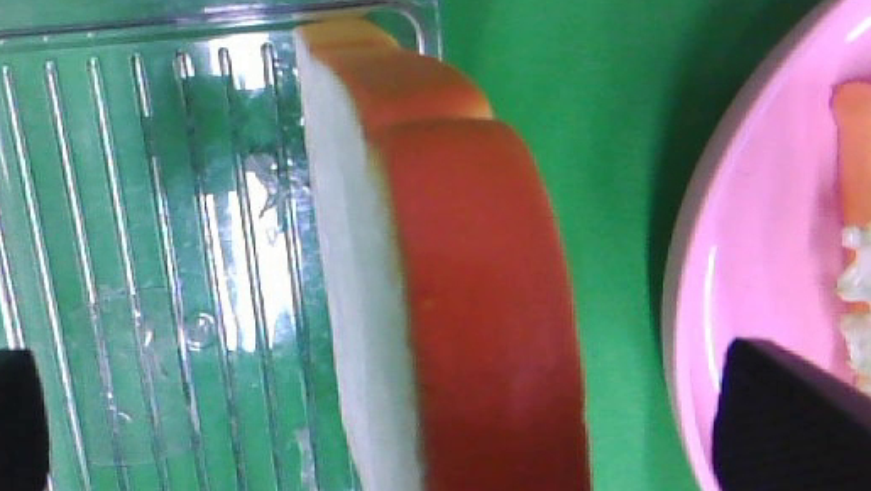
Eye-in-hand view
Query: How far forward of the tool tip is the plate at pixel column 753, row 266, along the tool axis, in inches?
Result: Close to 4.0 inches.
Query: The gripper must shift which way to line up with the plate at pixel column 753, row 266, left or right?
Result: Looks like right.
